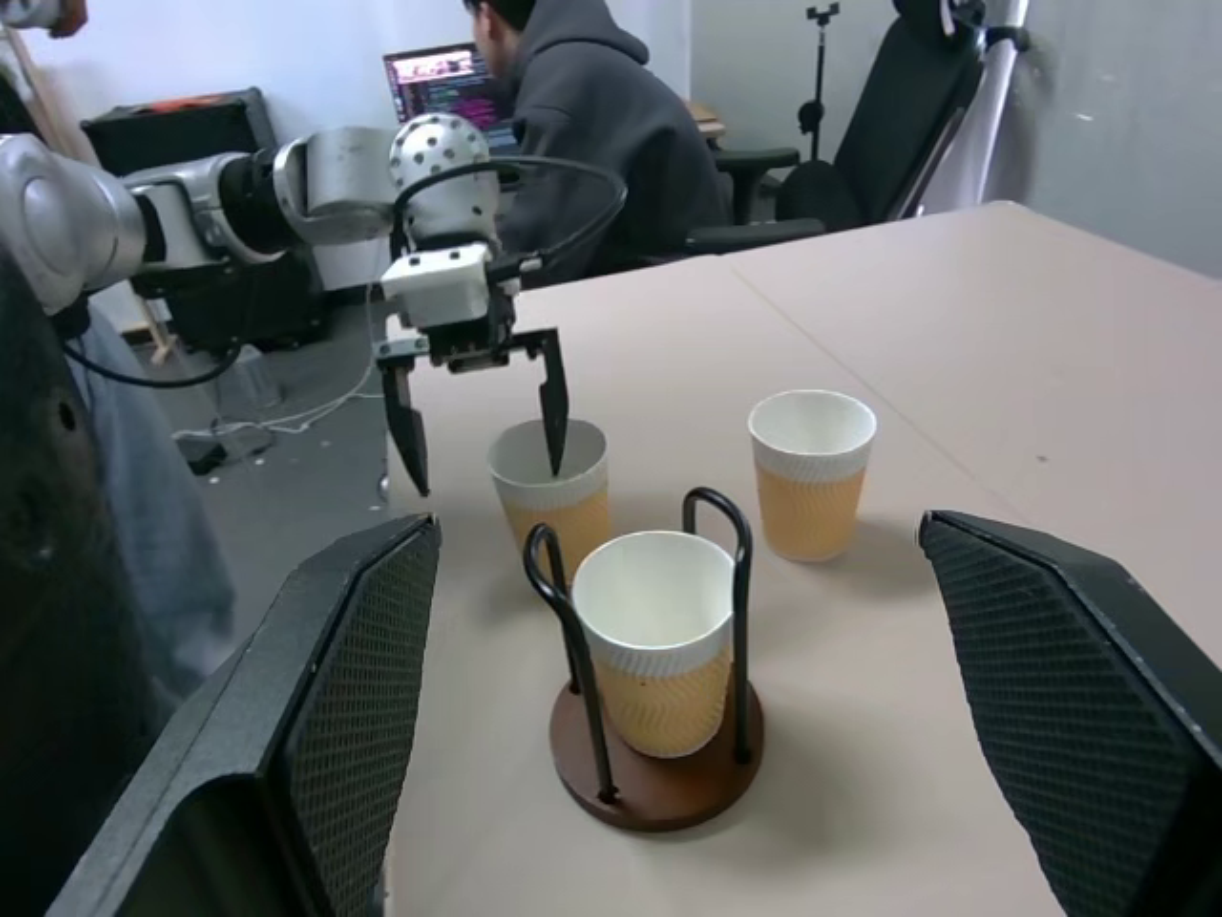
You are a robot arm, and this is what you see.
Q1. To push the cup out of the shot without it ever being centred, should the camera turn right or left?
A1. Left

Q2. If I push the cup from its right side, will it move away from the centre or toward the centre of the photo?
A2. Toward the centre

